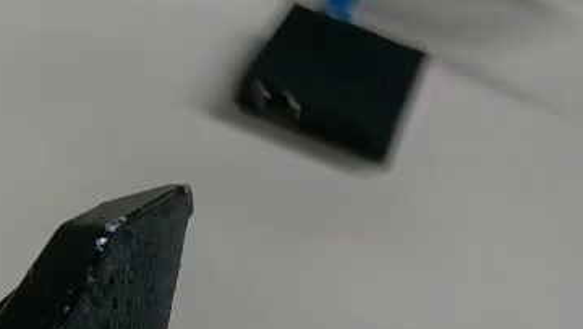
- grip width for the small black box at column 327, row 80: 5.0 cm.
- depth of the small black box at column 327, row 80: 21.2 cm.
